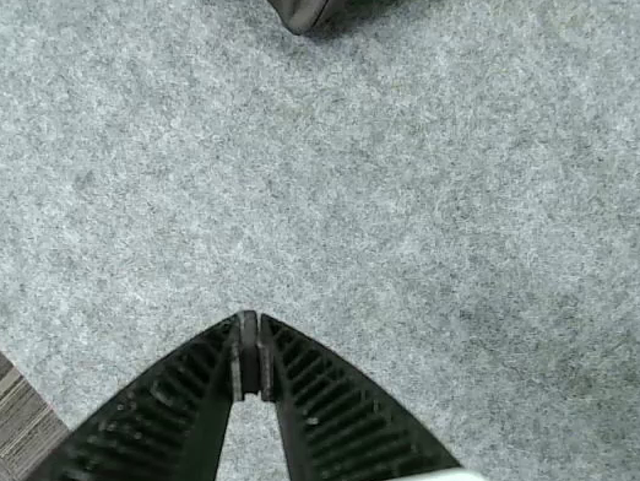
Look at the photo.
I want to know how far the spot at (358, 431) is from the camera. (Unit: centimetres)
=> 9.4 cm
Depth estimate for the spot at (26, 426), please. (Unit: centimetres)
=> 124.5 cm
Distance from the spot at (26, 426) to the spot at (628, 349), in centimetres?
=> 136.0 cm
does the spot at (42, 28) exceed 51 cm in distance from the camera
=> no
